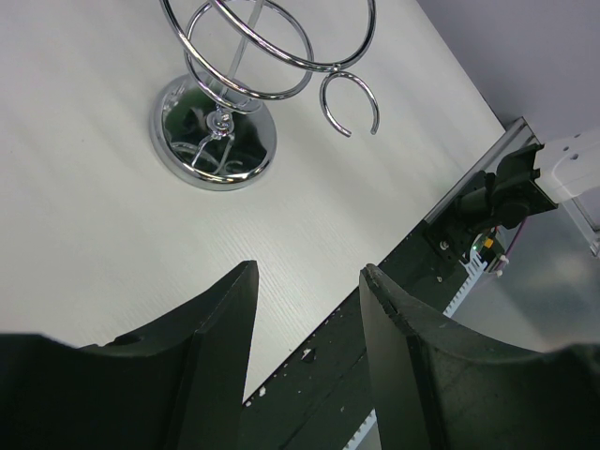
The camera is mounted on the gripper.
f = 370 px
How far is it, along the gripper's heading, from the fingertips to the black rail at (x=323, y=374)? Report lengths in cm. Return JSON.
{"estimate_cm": 5.7}
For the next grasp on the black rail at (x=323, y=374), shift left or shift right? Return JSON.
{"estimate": "right"}
